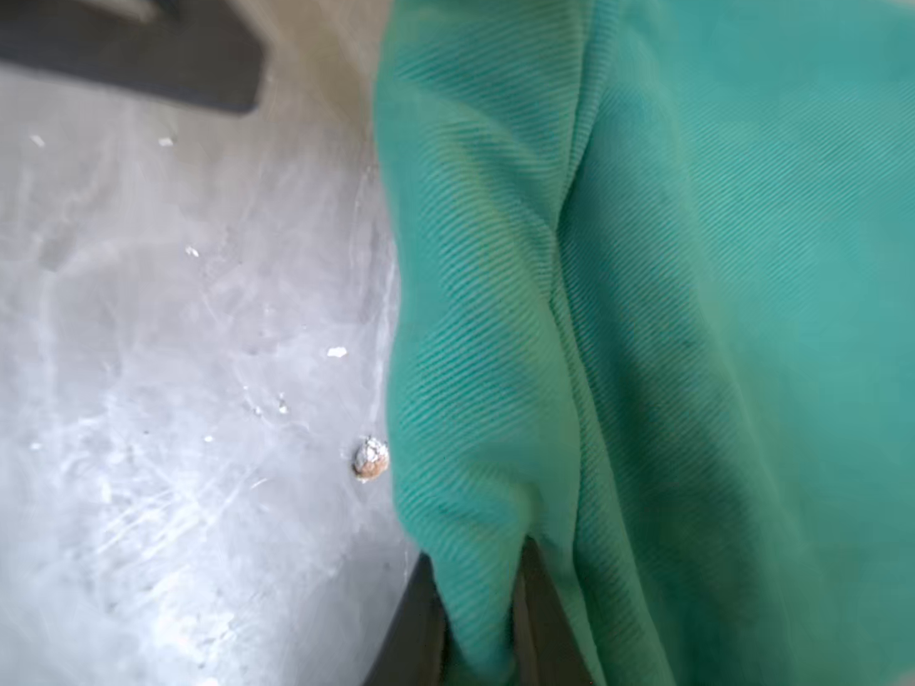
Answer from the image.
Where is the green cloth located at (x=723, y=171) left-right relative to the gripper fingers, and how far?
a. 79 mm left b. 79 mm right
b. 79 mm right
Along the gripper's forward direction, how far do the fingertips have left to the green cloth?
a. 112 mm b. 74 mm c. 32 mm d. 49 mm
b. 74 mm
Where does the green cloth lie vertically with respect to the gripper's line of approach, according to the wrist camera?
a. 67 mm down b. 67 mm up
b. 67 mm up
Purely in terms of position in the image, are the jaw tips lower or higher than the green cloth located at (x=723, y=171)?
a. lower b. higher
a. lower
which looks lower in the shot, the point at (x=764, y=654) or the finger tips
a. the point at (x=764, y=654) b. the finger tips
a. the point at (x=764, y=654)
